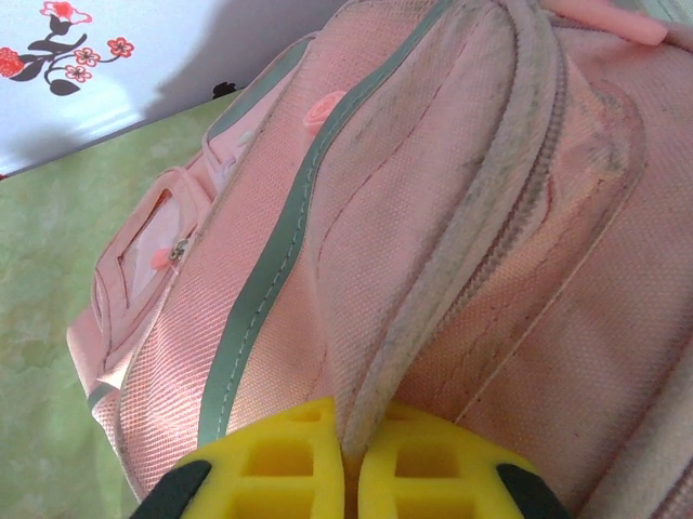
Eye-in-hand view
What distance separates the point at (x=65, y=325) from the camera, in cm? 39.2
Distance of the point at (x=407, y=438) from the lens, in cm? 7.1
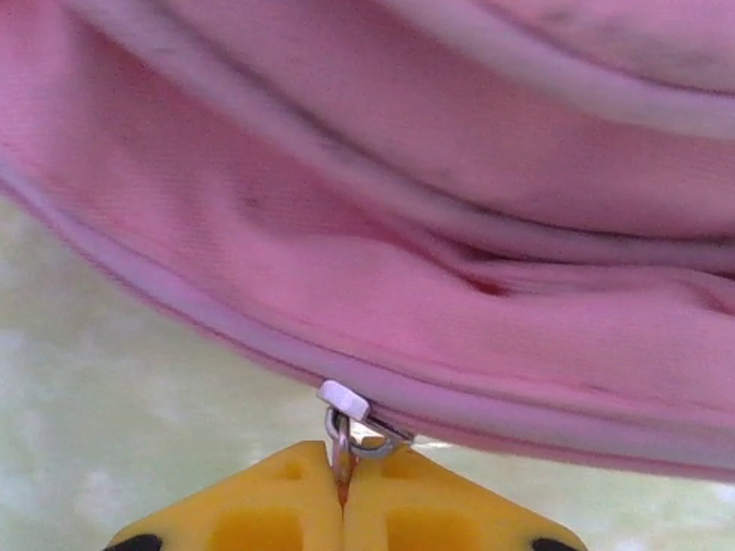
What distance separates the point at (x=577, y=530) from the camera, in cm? 13.1
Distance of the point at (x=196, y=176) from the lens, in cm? 8.1
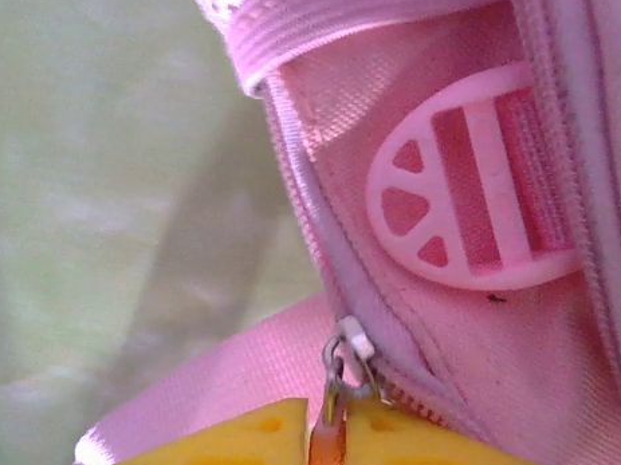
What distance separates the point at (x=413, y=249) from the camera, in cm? 9.1
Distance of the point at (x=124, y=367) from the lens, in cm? 13.2
